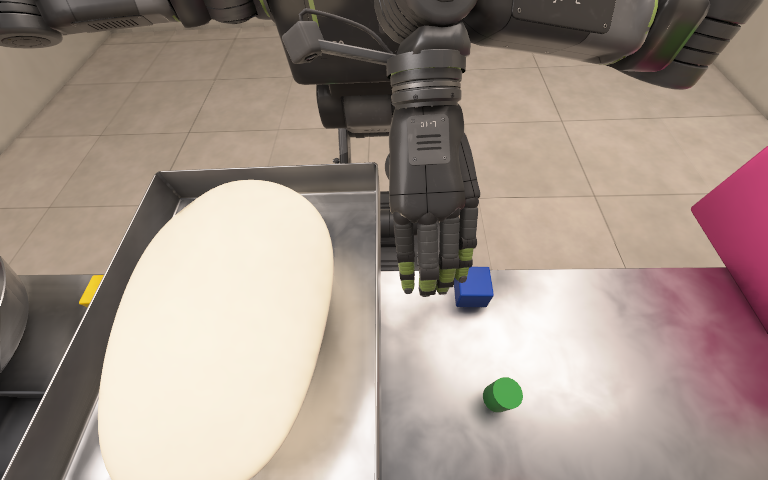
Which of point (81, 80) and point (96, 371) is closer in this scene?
point (96, 371)

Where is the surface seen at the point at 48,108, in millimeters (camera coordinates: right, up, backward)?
(-2438, 955, -2326)

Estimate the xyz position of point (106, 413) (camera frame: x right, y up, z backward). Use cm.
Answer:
(-31.3, -19.6, -36.1)

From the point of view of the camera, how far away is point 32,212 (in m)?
1.80

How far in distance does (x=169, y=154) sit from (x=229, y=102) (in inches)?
22.33

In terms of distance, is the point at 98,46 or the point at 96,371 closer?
the point at 96,371

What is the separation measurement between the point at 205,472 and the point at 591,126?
238.3cm

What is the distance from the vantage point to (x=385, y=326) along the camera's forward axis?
0.51 meters

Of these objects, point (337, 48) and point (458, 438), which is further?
point (458, 438)

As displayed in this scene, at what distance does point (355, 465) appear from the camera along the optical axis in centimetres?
41.0

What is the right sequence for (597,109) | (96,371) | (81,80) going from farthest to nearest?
(81,80) → (597,109) → (96,371)

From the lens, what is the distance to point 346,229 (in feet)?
1.99

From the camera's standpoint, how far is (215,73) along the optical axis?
2472mm

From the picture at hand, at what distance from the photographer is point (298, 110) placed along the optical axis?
2.18 meters

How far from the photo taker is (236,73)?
245.9cm

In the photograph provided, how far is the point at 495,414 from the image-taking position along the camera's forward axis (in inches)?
17.18

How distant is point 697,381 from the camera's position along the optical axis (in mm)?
446

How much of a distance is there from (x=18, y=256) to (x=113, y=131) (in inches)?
37.81

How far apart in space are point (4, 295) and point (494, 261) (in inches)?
58.76

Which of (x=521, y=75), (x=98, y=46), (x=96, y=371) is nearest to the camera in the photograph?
(x=96, y=371)

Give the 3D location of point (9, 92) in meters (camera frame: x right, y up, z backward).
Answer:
(-2.492, 0.981, -2.130)

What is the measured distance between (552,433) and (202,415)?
0.43 m

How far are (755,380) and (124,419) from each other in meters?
0.81
